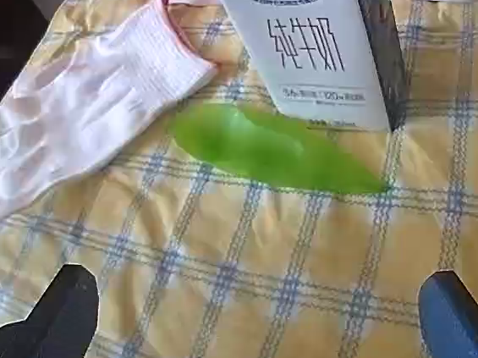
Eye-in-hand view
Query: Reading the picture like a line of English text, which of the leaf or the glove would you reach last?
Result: the leaf
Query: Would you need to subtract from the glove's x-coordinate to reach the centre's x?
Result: no
